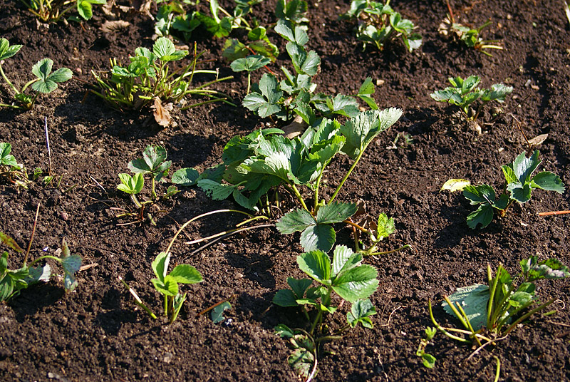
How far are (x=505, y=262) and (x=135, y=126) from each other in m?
1.74

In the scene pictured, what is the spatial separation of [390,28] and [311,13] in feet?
1.72

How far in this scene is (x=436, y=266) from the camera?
199 cm

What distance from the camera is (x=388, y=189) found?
224cm

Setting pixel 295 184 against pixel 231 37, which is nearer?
pixel 295 184

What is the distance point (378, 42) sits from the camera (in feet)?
9.35

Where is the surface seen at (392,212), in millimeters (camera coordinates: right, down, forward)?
(463, 93, 2156)

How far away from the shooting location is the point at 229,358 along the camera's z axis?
65.7 inches

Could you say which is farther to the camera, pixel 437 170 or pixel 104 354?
pixel 437 170

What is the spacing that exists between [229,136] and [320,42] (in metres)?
0.92

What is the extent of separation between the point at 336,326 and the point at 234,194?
654 millimetres

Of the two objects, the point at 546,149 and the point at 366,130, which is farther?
the point at 546,149

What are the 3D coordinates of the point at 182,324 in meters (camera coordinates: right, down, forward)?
(-0.36, 0.46, 1.74)

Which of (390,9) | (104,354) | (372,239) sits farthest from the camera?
(390,9)

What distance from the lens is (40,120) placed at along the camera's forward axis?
7.61 ft

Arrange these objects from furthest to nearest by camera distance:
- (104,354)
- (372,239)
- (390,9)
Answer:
1. (390,9)
2. (372,239)
3. (104,354)

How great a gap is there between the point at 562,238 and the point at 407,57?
133cm

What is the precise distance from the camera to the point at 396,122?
255 cm

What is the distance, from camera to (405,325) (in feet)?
5.87

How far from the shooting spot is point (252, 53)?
8.67 feet

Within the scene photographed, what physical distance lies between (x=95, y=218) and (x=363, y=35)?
1.79 m

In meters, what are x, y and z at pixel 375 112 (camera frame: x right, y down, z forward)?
(0.37, -0.32, 2.03)

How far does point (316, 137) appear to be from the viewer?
199cm
